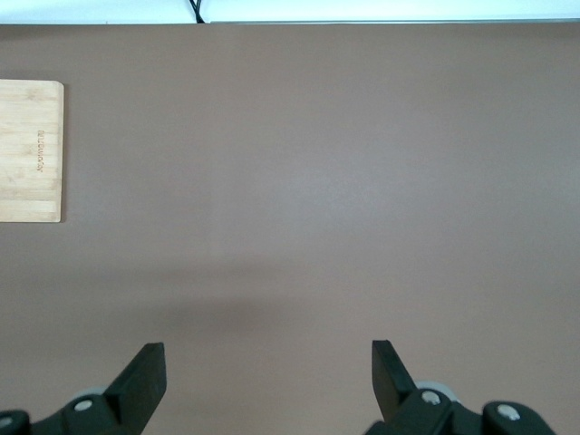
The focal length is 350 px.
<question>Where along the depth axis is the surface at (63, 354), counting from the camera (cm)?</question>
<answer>59.8 cm</answer>
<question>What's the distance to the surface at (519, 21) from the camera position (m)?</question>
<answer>0.615 m</answer>
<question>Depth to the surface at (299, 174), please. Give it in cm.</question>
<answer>60.7 cm</answer>
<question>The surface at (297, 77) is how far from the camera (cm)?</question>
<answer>60.8 cm</answer>
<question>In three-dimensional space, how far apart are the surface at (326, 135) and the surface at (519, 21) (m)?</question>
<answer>0.399 m</answer>
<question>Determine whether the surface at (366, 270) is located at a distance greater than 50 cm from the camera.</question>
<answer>yes</answer>
